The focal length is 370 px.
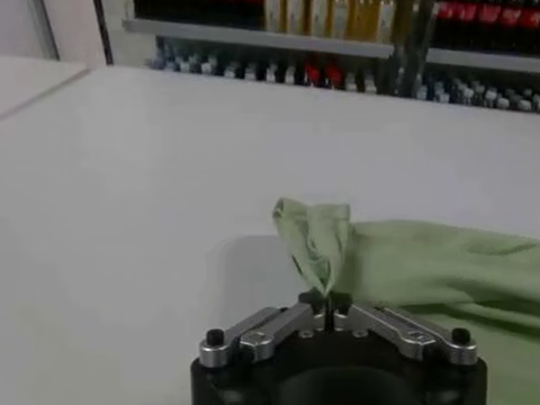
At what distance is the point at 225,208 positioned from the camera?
0.345 meters

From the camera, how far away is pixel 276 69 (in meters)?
1.370

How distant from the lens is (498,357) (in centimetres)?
23.6

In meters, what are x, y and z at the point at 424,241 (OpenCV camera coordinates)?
(0.127, 0.032, 0.293)

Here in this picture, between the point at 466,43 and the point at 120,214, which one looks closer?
the point at 120,214

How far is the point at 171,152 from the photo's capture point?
42.3 cm

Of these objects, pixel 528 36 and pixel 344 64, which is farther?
pixel 344 64

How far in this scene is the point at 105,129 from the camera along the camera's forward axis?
45.9cm

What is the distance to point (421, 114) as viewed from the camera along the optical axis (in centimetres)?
54.8

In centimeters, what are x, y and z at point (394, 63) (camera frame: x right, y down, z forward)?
(40.8, -45.4, 118.6)

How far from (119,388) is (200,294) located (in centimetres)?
7.5

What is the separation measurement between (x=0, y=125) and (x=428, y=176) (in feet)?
1.618

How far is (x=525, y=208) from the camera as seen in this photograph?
36.2 cm

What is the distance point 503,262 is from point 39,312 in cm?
33.7

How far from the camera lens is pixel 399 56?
44.76 inches

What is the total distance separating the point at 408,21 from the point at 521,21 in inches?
15.16

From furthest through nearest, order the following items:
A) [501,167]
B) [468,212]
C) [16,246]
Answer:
1. [501,167]
2. [468,212]
3. [16,246]

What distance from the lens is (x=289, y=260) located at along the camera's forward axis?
0.973ft

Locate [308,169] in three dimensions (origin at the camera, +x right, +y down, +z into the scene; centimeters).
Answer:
(4.3, -3.6, 40.7)

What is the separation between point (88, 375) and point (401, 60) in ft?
3.868

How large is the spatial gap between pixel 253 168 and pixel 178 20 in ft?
3.321

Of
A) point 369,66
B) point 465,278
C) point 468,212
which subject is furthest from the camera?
point 369,66

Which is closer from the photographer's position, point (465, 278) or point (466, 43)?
point (465, 278)
